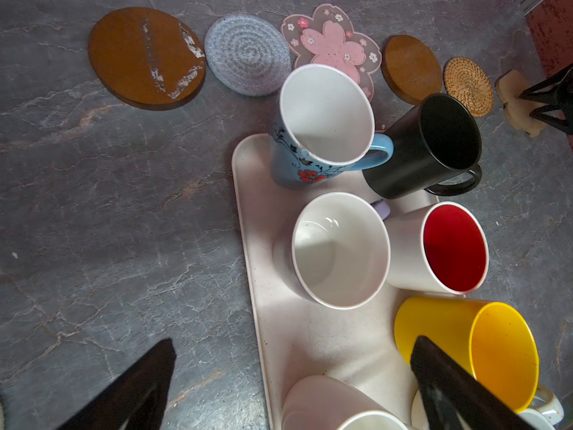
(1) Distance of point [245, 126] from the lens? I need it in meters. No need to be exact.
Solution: 0.28
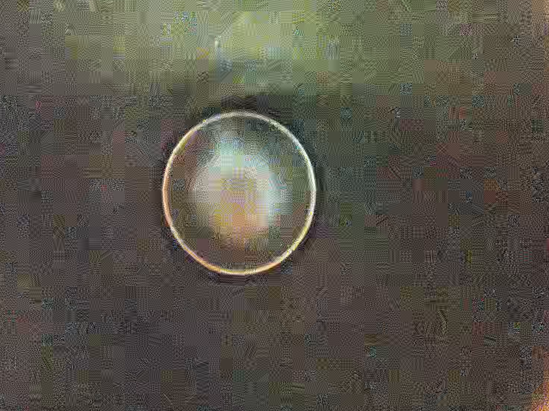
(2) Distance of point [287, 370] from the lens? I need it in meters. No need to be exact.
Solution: 0.07
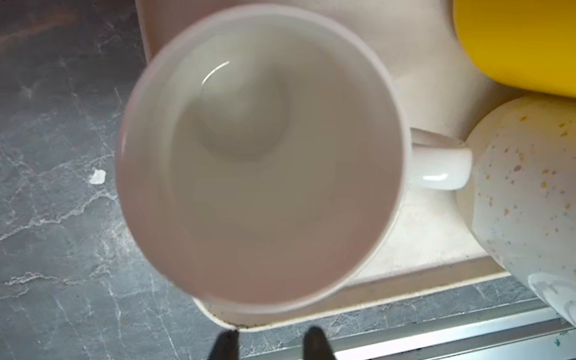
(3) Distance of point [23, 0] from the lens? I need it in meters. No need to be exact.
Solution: 0.18
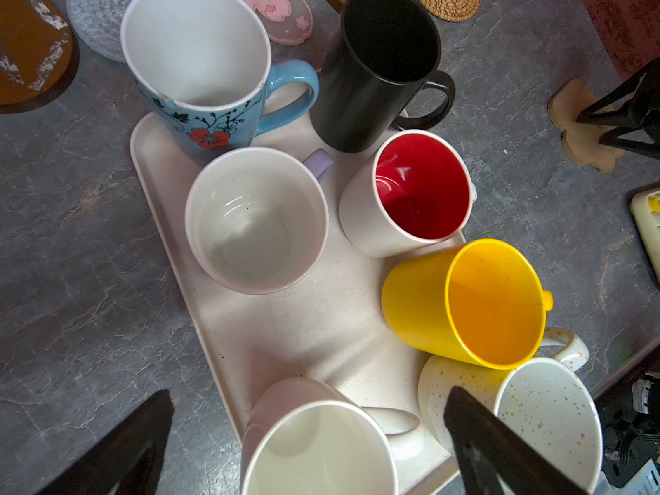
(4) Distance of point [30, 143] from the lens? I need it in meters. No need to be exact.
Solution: 0.21
